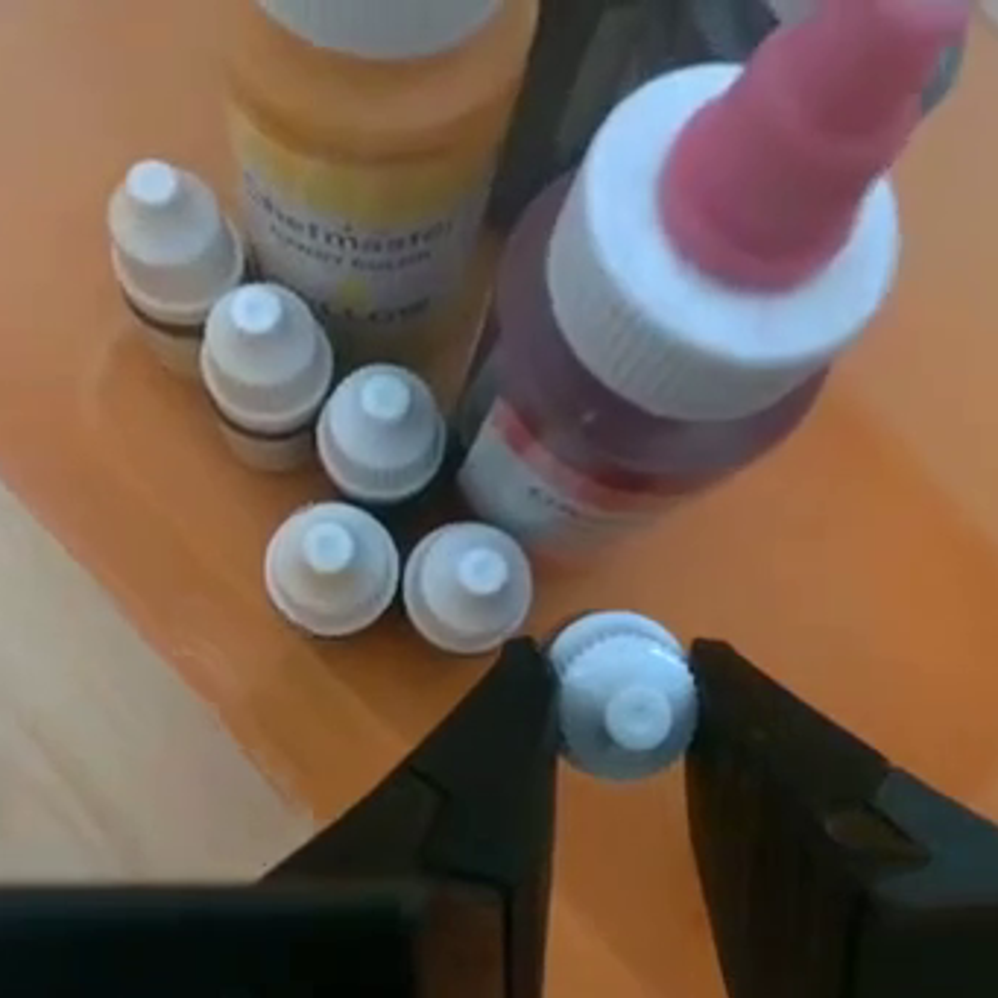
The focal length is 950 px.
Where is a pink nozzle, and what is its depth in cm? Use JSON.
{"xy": [785, 150], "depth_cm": 6.3}
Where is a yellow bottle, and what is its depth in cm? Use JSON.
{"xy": [376, 83], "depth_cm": 9.4}
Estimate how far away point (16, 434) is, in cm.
14.6
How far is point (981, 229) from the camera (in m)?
0.195
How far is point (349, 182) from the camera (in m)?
0.106
